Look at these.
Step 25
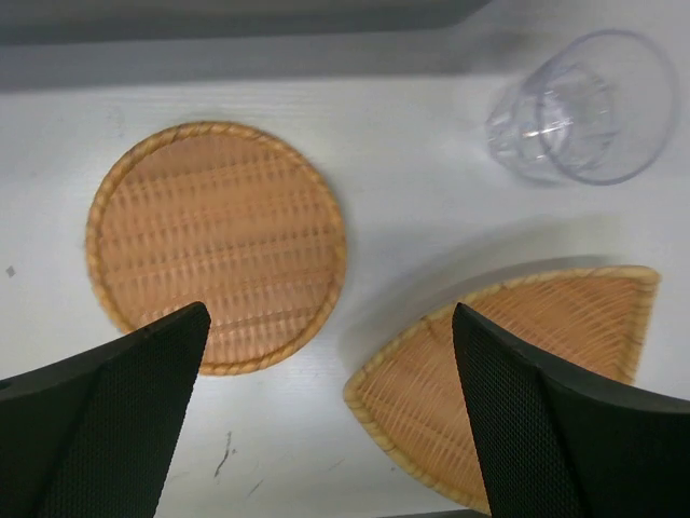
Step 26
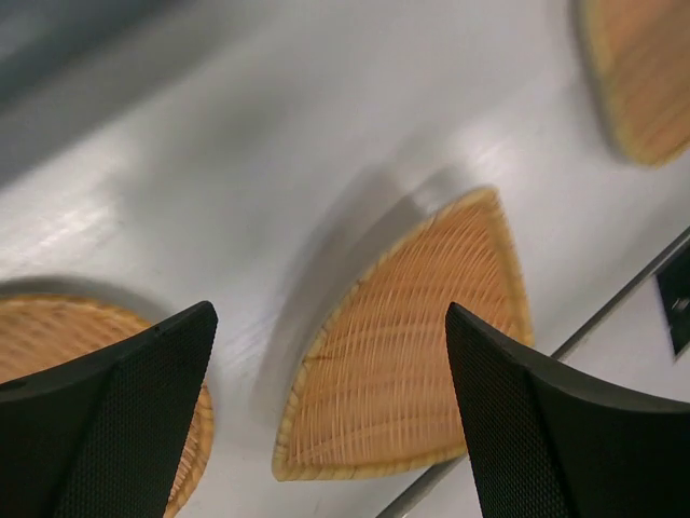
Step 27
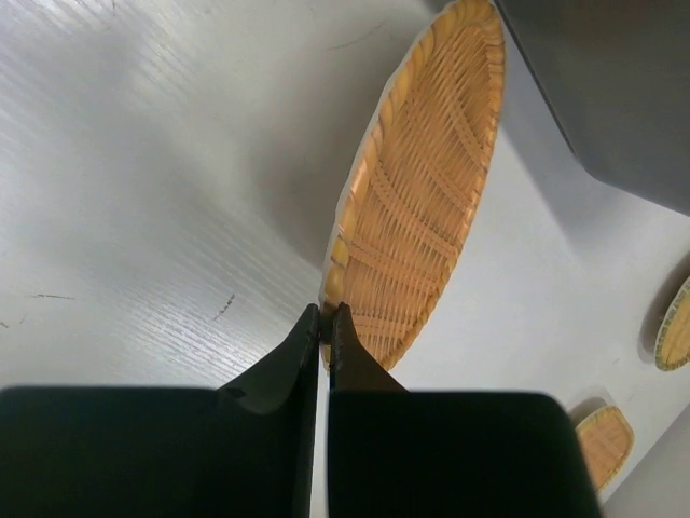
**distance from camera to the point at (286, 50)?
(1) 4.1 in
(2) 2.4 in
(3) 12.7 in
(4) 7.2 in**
4

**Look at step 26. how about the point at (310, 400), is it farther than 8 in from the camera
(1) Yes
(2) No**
1

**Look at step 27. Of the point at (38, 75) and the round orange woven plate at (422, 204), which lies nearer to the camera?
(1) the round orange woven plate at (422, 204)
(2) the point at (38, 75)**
2

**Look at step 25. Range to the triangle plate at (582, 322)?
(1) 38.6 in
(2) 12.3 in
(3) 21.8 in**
2

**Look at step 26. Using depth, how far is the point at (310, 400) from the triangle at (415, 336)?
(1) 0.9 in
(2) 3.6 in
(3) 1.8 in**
2

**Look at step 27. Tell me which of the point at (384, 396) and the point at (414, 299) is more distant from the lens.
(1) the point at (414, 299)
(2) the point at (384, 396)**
1

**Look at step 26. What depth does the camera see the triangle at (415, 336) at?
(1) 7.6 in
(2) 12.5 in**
2

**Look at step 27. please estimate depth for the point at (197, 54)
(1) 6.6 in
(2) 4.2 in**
1

